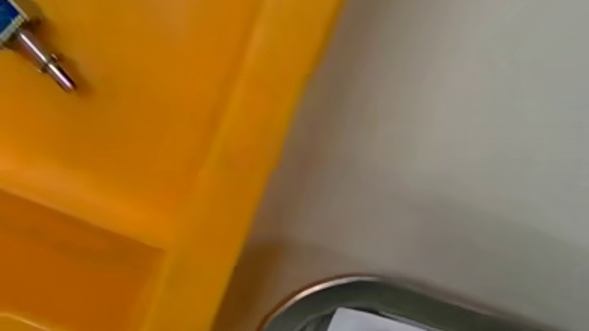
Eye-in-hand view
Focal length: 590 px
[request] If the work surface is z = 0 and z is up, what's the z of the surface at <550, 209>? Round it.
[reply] It's 0 centimetres up.
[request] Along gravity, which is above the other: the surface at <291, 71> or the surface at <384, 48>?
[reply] The surface at <291, 71> is higher.
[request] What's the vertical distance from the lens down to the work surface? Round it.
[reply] The camera is at 21 centimetres.
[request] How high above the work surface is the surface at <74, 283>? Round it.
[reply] It's 4 centimetres up.
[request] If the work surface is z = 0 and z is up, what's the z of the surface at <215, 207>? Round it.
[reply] Its height is 7 centimetres.
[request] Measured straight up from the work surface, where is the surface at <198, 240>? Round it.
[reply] Its height is 7 centimetres.
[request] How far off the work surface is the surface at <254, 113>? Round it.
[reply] It's 7 centimetres up.
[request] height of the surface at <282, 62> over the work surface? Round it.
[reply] Its height is 7 centimetres.
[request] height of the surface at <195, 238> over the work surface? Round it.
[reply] Its height is 7 centimetres.
